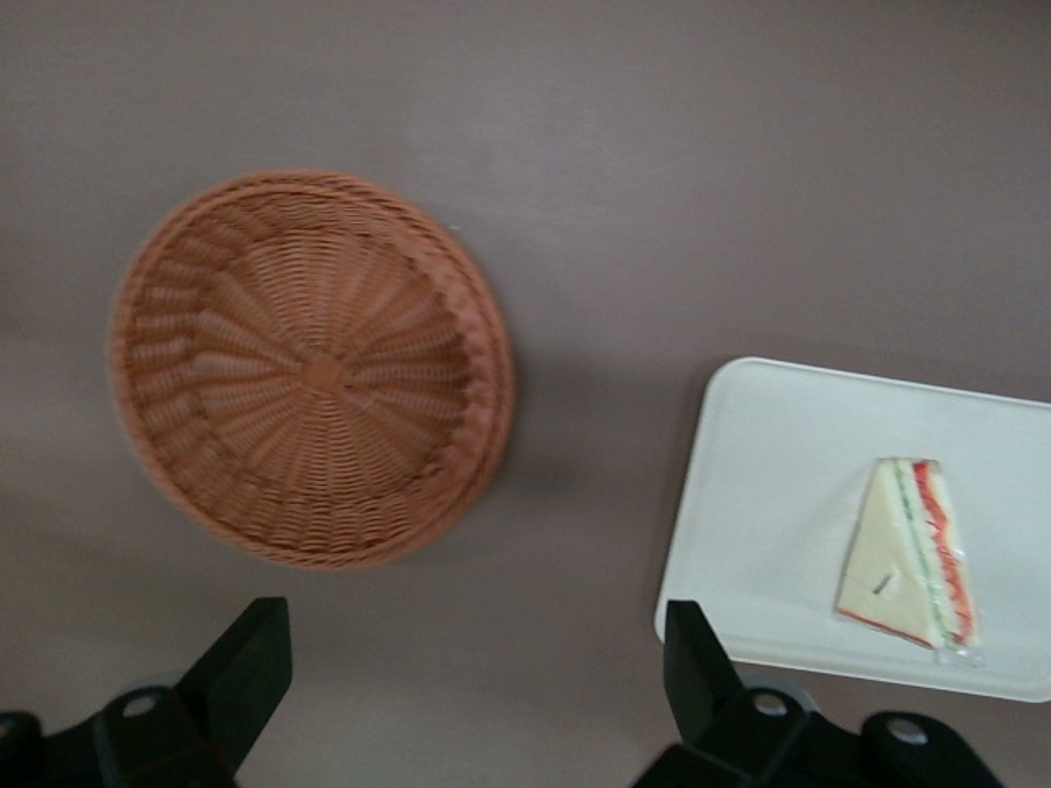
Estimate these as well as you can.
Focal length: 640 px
The distance of the tray at pixel (790, 442) from the basket at pixel (312, 348) is about 38.7 cm.
The real-world width of the basket at pixel (312, 348) is close to 28.9 cm.
